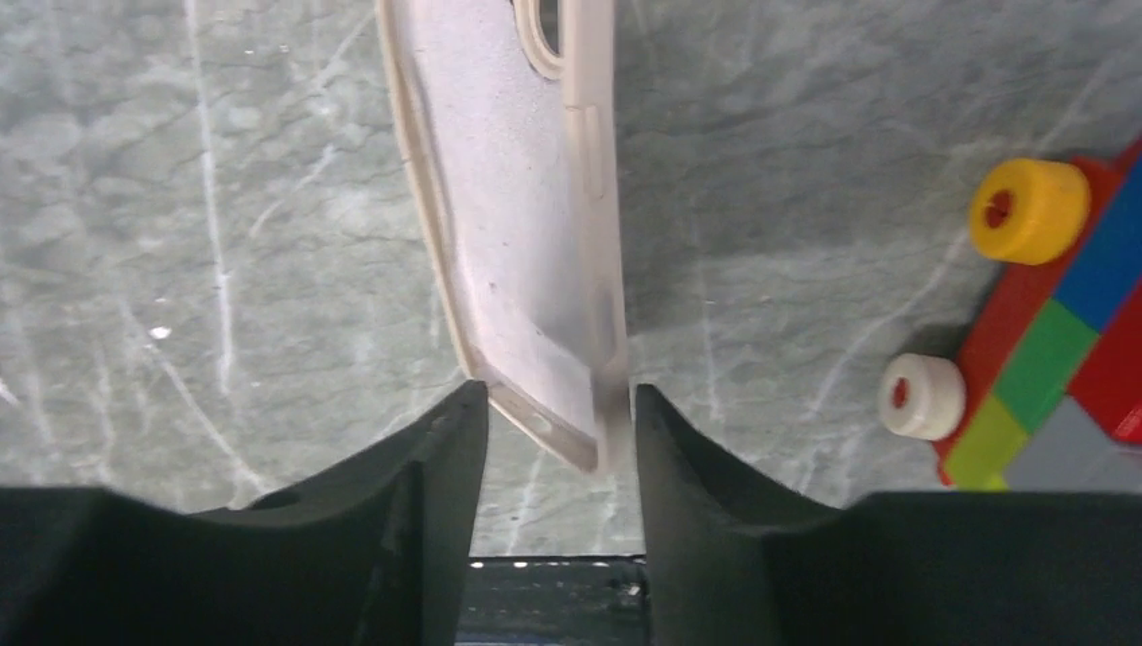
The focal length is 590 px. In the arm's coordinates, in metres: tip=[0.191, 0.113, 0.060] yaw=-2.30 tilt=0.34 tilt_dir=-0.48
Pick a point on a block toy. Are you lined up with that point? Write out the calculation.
Block toy: at (1064, 308)
Where the gripper would land: (562, 376)
Offset right in the picture ~ 0.126 m
Offset up in the picture ~ 0.019 m
Picture right, in the arm's axes = (cos(yaw), sin(yaw)) = (cos(-2.30), sin(-2.30)) = (-0.666, -0.746)
Picture up, in the arm's axes = (-sin(yaw), cos(yaw)) = (0.746, -0.666)
Move = offset right * picture right + offset up * picture up = 0.126 * (-0.666, -0.746) + 0.019 * (0.746, -0.666) = (-0.070, -0.107) m
Target = tip + move = (0.191, 0.113) + (-0.070, -0.107) = (0.121, 0.006) m
Distance to move = sqrt((-0.070)**2 + (-0.107)**2) = 0.128 m
Lined up (within 0.02 m)? 0.128 >= 0.02, so no
